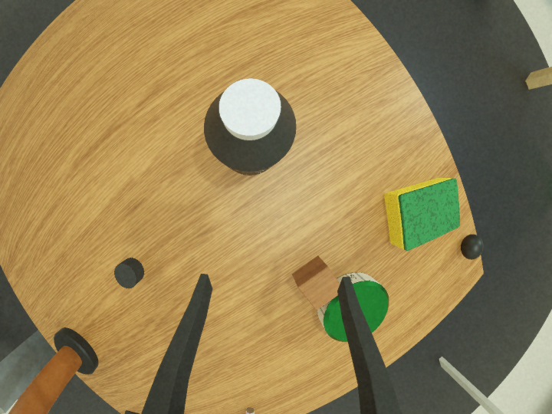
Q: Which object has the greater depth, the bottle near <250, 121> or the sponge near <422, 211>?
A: sponge
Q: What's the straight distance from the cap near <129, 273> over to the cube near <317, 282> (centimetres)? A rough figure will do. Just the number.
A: 20
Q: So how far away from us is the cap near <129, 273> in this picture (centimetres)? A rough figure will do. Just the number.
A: 21
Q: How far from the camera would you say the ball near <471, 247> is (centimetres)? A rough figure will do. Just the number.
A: 25
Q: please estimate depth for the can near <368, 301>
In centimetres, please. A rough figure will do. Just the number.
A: 23
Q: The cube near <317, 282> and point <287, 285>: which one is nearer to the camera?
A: cube near <317, 282>
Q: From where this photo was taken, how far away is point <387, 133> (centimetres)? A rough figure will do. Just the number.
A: 25
